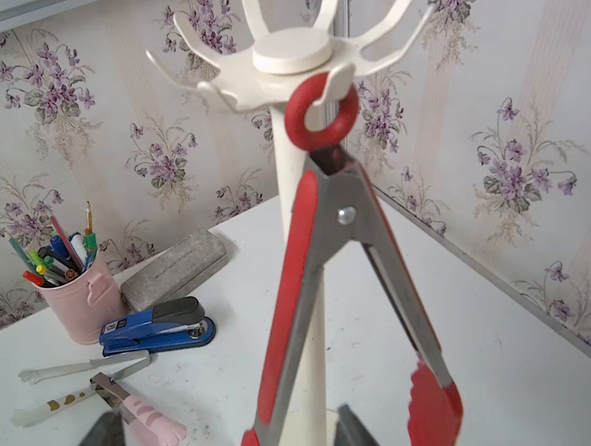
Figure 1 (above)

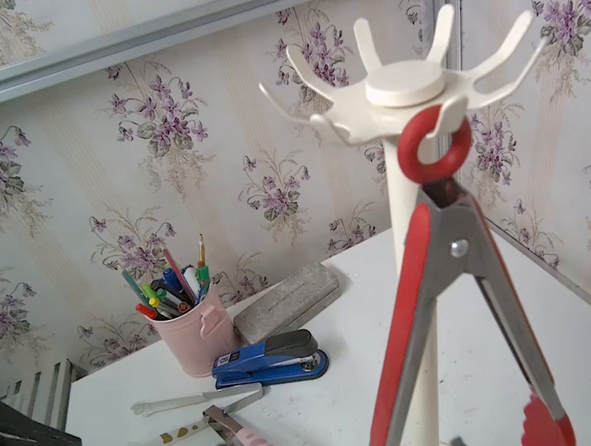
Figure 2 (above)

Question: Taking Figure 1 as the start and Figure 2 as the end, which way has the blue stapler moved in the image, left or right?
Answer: Right

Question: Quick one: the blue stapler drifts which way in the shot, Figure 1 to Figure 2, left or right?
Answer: Right

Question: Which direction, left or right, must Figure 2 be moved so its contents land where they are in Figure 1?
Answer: Left

